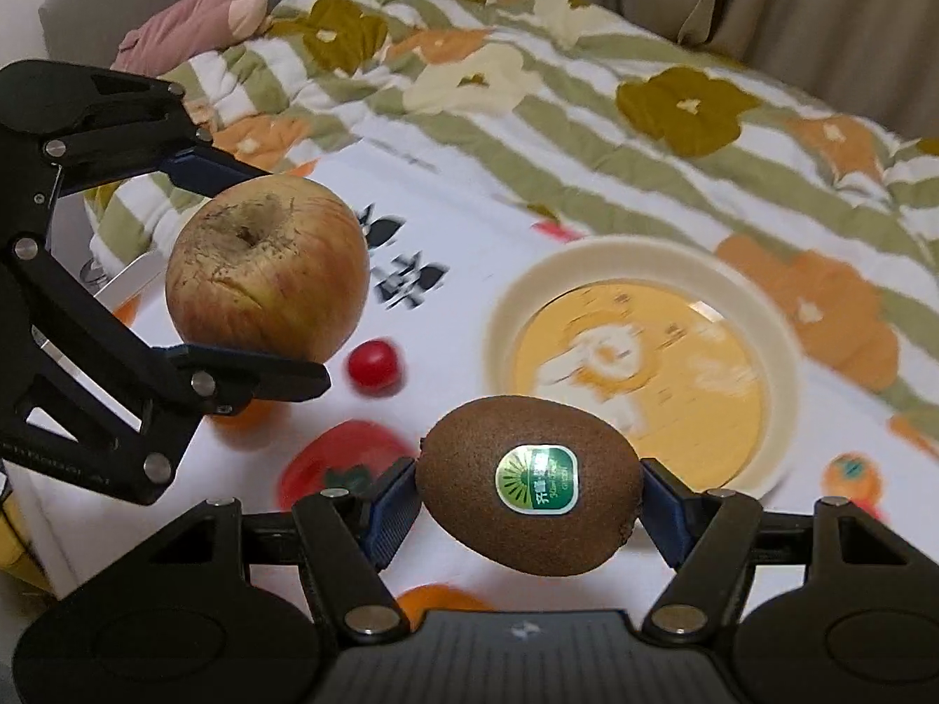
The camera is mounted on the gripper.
**Question:** If the tomato at pixel <350, 445> and the kiwi were packed into a tray keeping their left-to-right order from the photo, which end would the tomato at pixel <350, 445> go in, left or right? Return JSON.
**Answer:** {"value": "left"}

**Question:** Is it true that the apple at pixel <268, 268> is closer to the camera than the tomato at pixel <350, 445>? Return JSON.
**Answer:** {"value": "yes"}

**Question:** In 'the tomato at pixel <350, 445> is ___ the camera than the apple', which phrase, farther from or closer to, would make the sentence wrong? Return JSON.
**Answer:** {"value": "closer to"}

**Question:** If you trim the photo inward from its left edge, which gets cut off first, the tomato at pixel <350, 445> or the kiwi? Return JSON.
**Answer:** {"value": "the tomato"}

**Question:** With scissors working down from the picture's top, which of the apple or the tomato at pixel <350, 445> do they reach first? Return JSON.
**Answer:** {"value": "the apple"}

